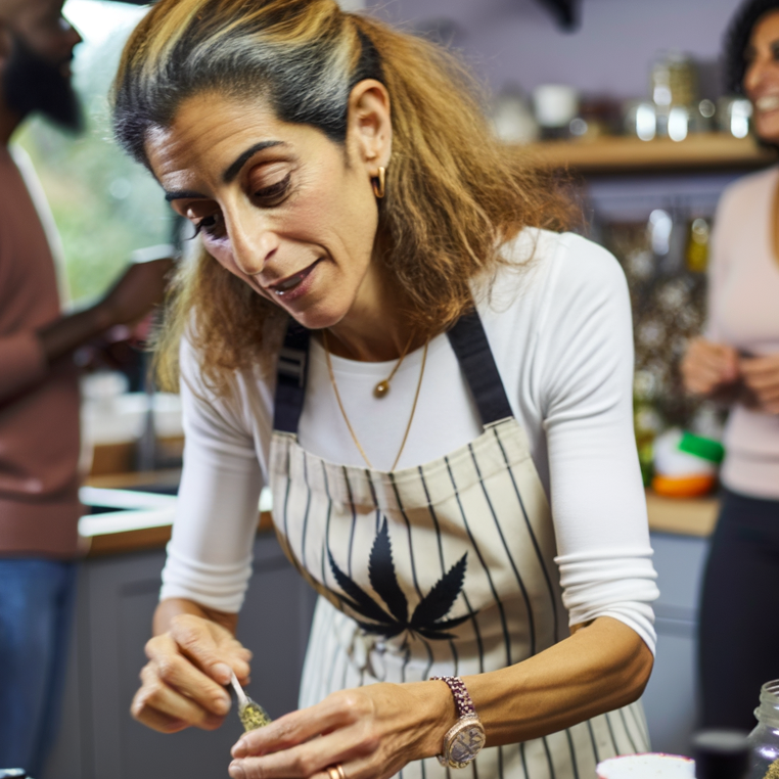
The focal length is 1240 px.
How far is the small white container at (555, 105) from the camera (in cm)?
322.1
